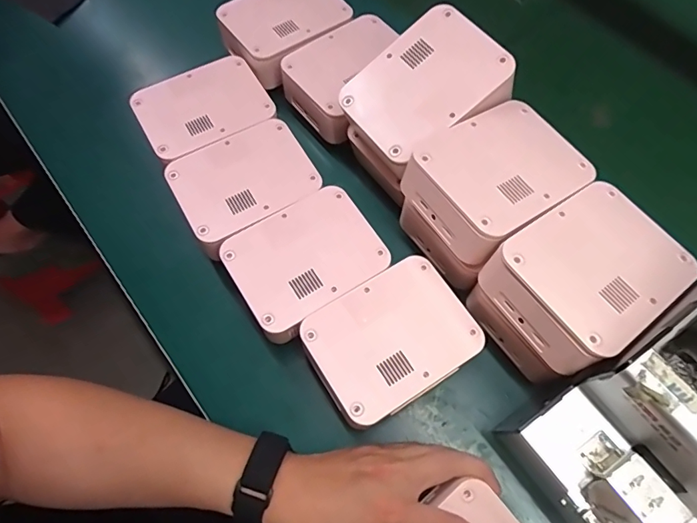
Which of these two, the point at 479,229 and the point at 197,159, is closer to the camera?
the point at 479,229

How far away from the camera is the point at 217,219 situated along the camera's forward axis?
1.371 feet

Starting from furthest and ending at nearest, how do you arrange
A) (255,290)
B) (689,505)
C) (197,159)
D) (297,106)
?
1. (297,106)
2. (197,159)
3. (255,290)
4. (689,505)

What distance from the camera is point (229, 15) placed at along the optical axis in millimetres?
507

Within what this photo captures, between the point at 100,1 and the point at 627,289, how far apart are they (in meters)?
0.720

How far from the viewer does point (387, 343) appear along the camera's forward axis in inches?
14.67

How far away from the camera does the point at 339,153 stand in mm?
509

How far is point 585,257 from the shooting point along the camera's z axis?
326mm

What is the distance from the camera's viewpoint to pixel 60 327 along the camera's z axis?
1254 mm

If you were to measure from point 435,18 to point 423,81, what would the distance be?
56 mm

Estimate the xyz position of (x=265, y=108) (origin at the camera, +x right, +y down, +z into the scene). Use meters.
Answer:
(-0.085, -0.156, 0.473)

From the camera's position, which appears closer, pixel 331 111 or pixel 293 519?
pixel 293 519

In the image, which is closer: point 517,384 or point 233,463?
point 233,463

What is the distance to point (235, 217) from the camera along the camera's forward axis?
421mm

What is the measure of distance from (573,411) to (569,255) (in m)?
0.107

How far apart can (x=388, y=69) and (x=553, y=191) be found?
0.174 meters

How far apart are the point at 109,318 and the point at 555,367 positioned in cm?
120.6

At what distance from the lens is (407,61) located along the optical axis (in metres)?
0.407

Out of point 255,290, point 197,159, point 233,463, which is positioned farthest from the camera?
point 197,159

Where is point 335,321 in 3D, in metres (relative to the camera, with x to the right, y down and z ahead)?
(-0.011, 0.049, 0.381)

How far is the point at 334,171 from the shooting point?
0.524 meters

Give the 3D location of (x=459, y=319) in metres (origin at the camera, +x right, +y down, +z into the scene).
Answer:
(0.090, 0.047, 0.384)

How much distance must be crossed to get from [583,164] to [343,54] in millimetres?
259
